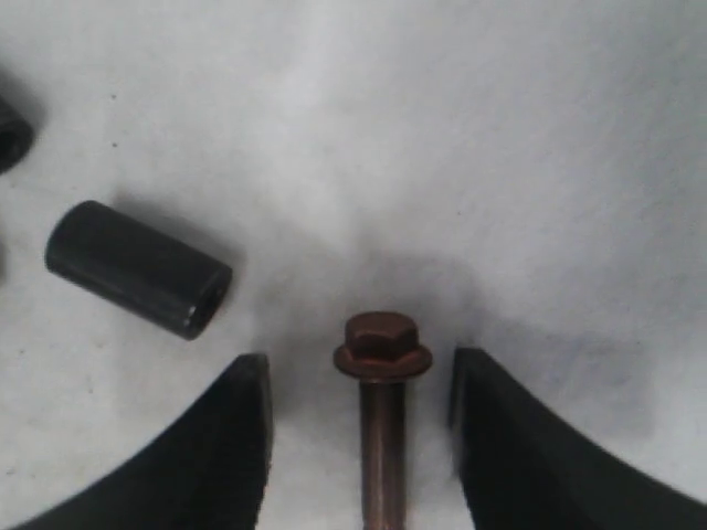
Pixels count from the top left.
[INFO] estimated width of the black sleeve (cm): 1.7
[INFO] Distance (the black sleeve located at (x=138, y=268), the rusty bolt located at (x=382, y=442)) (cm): 6.2
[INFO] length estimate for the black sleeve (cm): 3.6
